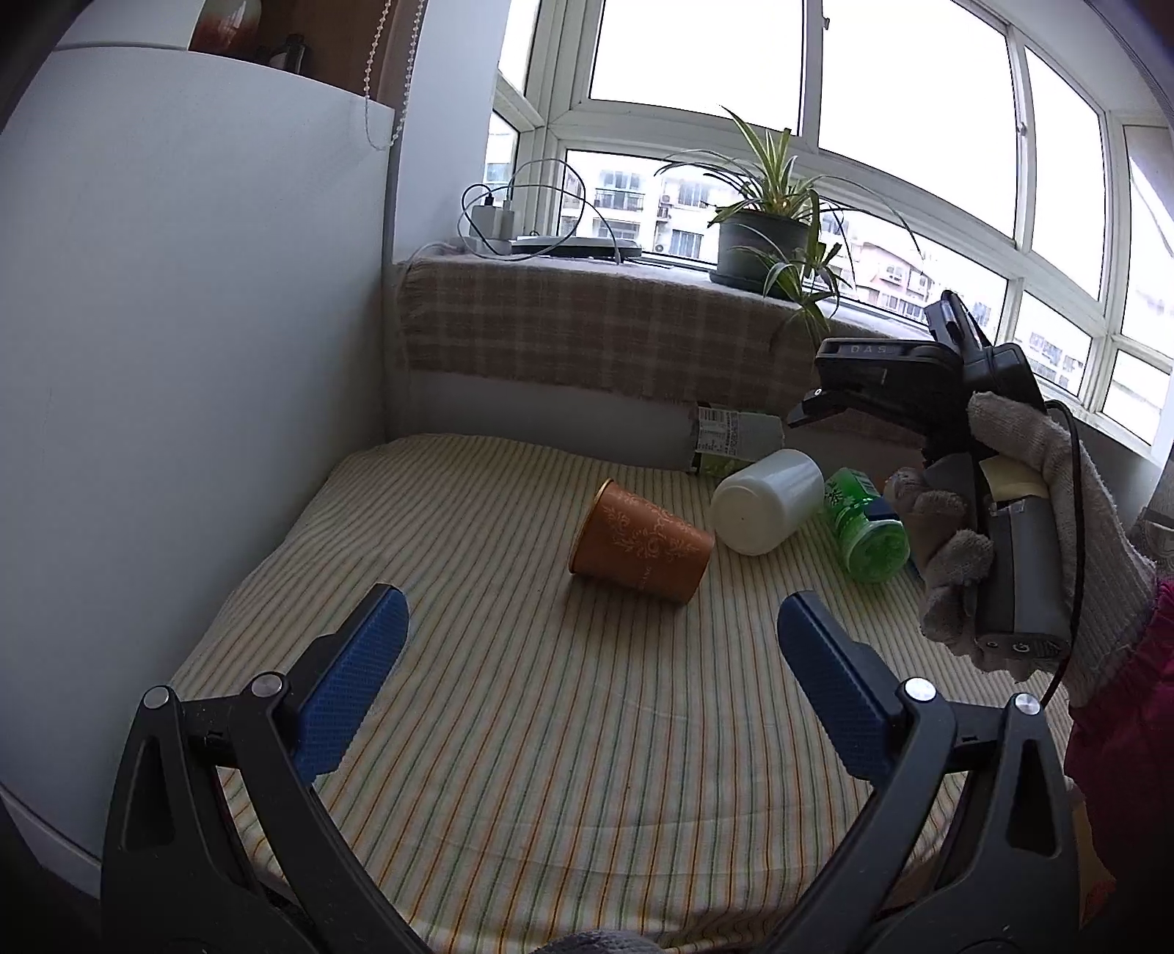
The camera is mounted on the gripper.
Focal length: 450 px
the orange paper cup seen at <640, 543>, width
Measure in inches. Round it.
Somewhere near 2 inches.

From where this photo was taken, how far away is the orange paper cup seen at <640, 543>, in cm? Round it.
Roughly 28 centimetres from the viewpoint.

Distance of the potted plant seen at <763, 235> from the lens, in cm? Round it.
Roughly 49 centimetres from the viewpoint.

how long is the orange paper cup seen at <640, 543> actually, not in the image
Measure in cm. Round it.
It measures roughly 8 centimetres.

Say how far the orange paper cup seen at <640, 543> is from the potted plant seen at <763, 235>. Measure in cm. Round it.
Looks like 44 centimetres.

